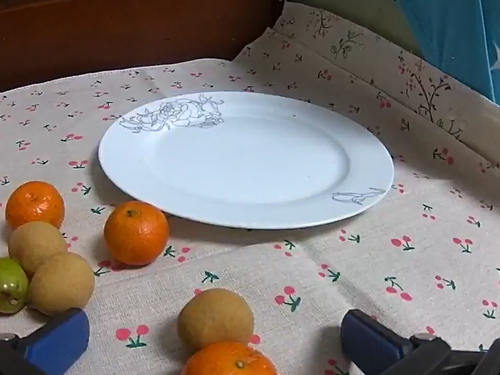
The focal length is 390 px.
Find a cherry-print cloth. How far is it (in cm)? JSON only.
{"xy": [453, 289], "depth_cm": 16.7}
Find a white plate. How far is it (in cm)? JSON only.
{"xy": [246, 160], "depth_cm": 26.0}
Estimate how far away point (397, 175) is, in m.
0.251
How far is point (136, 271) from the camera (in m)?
0.178
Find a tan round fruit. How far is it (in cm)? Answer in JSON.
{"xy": [214, 319], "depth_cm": 13.3}
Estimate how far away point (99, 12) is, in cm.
39.0
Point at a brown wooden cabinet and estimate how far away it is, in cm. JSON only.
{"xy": [115, 9], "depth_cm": 39.4}
